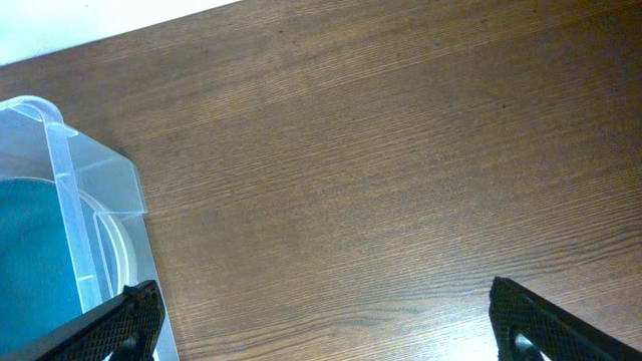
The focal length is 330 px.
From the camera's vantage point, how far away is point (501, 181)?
36.5cm

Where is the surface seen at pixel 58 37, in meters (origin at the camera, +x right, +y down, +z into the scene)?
(-0.319, -0.175, 0.397)

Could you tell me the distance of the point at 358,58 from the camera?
1.299ft

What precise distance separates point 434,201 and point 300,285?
0.578ft

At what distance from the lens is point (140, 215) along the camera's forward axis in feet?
1.207

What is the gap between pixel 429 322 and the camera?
0.344 metres

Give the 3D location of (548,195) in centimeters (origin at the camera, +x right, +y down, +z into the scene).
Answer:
(25.7, 1.8, 36.0)

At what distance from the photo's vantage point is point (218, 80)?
39.9 centimetres

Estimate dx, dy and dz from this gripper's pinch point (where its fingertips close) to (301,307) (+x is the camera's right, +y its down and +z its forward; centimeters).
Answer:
(-1.8, 10.4, 25.8)

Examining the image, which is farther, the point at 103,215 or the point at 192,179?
the point at 192,179

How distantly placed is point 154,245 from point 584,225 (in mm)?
480

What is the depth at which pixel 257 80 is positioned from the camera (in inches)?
15.63

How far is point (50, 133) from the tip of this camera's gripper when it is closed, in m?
0.273

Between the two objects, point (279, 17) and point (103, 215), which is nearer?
point (103, 215)

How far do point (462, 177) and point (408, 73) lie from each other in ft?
0.456

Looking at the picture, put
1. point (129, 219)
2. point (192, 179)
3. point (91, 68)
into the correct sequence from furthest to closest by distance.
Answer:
1. point (91, 68)
2. point (192, 179)
3. point (129, 219)

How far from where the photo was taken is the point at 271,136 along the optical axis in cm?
38.5

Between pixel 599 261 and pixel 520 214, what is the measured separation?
0.094 m

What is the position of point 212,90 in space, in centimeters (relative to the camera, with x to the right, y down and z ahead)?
(-13.0, -10.8, 39.7)

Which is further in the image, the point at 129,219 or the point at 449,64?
the point at 449,64

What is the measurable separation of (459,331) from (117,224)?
0.365m

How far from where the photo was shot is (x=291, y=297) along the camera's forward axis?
1.164 feet

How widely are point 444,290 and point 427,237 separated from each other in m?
0.059

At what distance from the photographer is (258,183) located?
0.377 metres

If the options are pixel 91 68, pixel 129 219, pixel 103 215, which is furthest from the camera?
pixel 91 68

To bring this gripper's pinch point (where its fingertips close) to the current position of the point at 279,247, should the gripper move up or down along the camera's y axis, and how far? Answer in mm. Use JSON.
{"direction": "down", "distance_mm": 41}

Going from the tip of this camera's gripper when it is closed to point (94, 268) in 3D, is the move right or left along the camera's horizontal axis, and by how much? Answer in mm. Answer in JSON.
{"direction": "left", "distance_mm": 171}
